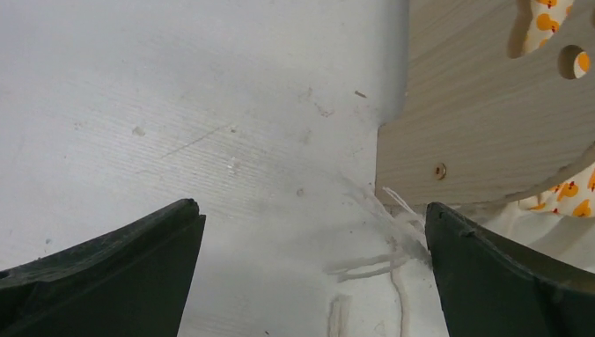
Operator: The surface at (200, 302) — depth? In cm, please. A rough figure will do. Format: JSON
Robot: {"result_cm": 30}
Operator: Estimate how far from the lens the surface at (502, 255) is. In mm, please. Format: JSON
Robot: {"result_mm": 86}
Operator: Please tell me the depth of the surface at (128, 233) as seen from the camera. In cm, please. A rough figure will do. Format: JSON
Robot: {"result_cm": 11}
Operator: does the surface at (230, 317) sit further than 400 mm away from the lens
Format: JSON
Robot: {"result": false}
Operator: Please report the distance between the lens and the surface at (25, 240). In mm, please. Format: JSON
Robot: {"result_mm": 274}
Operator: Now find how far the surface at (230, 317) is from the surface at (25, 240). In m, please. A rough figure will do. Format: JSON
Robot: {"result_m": 0.15}
